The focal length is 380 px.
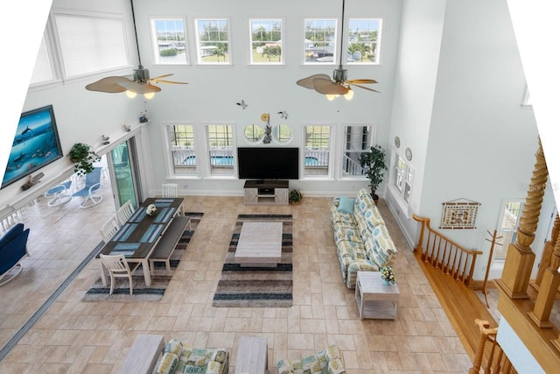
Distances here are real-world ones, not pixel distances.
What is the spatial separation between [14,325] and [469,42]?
345 inches

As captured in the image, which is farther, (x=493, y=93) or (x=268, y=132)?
(x=268, y=132)

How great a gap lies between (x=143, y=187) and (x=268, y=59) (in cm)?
465

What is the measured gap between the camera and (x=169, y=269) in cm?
729

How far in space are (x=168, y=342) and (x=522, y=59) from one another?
518 cm

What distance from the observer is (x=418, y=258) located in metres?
7.75

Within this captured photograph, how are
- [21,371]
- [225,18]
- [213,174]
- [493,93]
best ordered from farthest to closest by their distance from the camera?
[213,174], [225,18], [493,93], [21,371]

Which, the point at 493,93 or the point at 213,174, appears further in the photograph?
the point at 213,174

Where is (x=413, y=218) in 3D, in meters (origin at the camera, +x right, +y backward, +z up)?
(2.81, -8.03, -0.66)

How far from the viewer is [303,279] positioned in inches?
281

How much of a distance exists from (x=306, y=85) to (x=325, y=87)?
0.41 m

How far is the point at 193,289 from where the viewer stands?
687cm

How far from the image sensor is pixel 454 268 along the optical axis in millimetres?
7816

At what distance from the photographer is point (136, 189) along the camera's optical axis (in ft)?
32.6

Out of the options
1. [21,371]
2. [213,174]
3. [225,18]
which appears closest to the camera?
[21,371]

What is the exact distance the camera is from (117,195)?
8844 millimetres

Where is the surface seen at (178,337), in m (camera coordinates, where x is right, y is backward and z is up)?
(-1.55, -5.80, -2.29)

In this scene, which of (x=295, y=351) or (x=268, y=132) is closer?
(x=295, y=351)

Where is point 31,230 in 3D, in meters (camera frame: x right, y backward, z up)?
(-5.82, -8.91, -1.02)

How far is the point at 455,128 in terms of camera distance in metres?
7.09

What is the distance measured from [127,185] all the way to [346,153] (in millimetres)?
5848

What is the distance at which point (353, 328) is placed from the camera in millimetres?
5938

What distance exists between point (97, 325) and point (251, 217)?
4396 mm
